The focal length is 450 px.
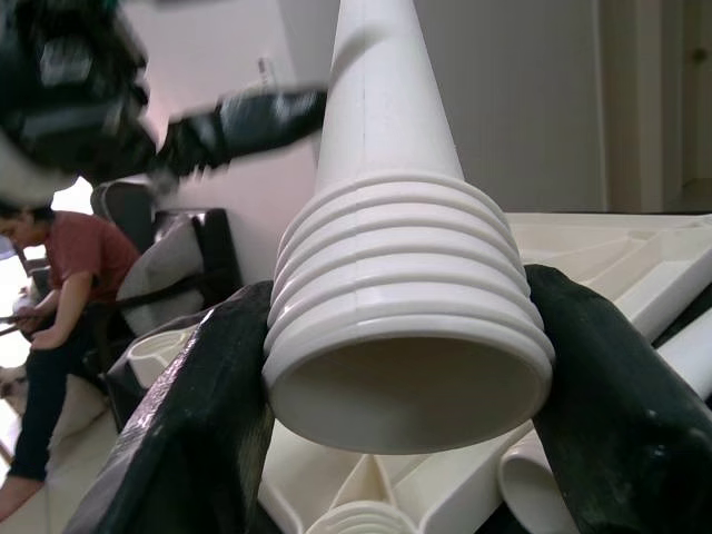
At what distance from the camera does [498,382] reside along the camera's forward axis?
2.93 inches

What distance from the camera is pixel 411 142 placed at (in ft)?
0.297

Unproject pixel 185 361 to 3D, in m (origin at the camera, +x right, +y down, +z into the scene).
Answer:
(-0.025, 0.015, 0.064)

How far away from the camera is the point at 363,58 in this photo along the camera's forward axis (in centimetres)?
12.3

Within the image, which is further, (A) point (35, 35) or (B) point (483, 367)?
(A) point (35, 35)

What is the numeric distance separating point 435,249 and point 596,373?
0.028 m

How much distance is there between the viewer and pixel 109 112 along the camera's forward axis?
14.0 centimetres

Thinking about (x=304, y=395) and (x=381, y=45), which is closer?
(x=304, y=395)

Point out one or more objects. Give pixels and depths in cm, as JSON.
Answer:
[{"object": "white ribbed-end plastic table leg", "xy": [405, 302], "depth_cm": 5.8}]

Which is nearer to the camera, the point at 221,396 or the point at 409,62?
the point at 221,396

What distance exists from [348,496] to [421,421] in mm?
126

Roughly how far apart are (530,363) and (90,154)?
15.1cm

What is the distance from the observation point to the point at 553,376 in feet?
0.225

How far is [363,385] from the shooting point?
0.274 feet

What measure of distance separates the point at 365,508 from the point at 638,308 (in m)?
0.239

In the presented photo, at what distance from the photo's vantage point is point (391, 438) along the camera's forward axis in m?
0.082

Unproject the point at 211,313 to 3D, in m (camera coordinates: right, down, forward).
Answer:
(-0.025, 0.009, 0.075)

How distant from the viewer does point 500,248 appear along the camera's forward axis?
72 mm
